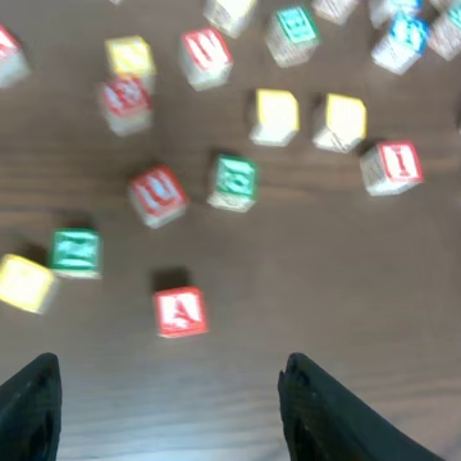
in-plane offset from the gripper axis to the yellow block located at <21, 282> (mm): left 98; down 80
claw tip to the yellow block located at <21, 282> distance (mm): 206
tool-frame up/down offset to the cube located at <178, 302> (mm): down 97
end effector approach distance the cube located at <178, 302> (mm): 163
